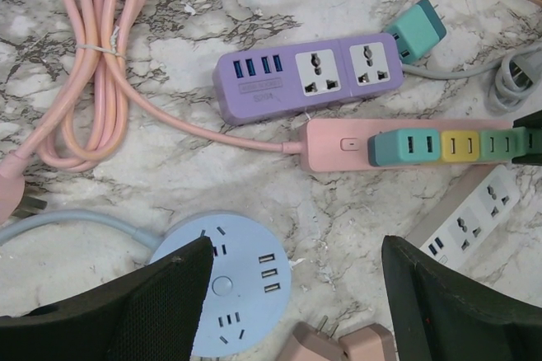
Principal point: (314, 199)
Report the vector from the camera to the yellow plug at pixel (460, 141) as three numbers in meters, with axes x right, y down, z forward.
=> [0.119, -0.047, 0.288]
Roughly where is the white power strip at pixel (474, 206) relative to the camera, in meters? Use x right, y down, z forward for the axes and give x, y, z.
=> [0.158, 0.007, 0.351]
Where would the pink plug adapter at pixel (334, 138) be in the camera's coordinate system (x right, y down, z forward)? Give x, y, z in meters.
=> [0.016, -0.050, 0.297]
